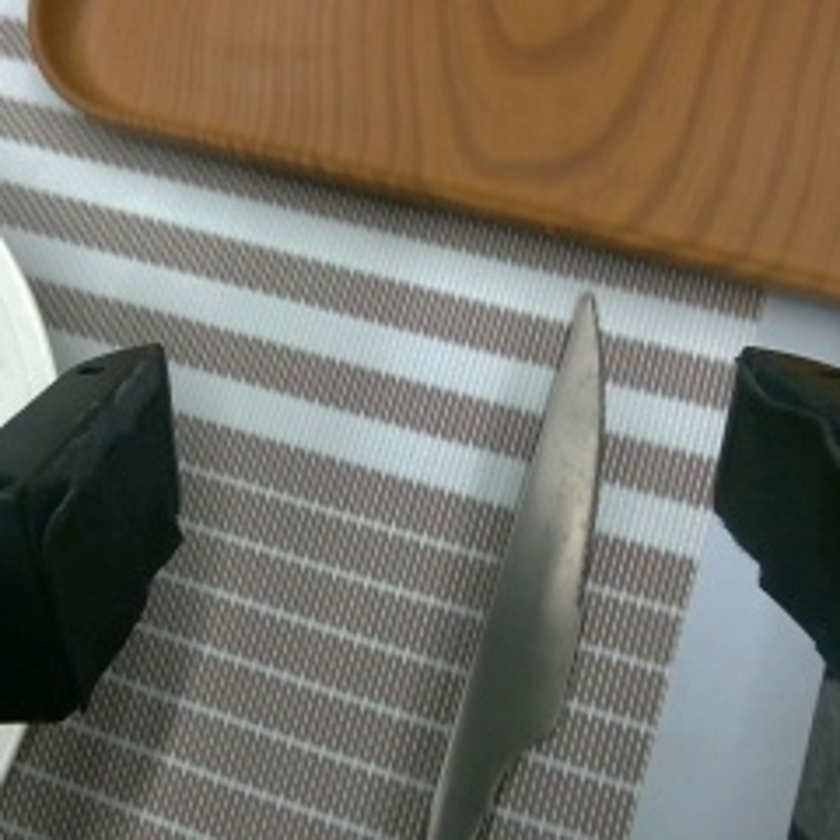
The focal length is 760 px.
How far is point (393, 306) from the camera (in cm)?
18.4
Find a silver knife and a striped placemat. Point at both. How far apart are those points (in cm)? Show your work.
Silver knife: at (537, 579), depth: about 16.6 cm
Striped placemat: at (320, 351), depth: about 18.4 cm
Difference in the image plane: about 7.1 cm
Depth difference = 18.4 - 16.6 = 1.8 cm
Straight-line distance = sqrt(difference in the image plane^2 + depth difference^2) = sqrt(7.1^2 + 1.8^2) = 7.3 cm
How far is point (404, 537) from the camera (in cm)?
17.5
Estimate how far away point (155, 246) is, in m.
0.193
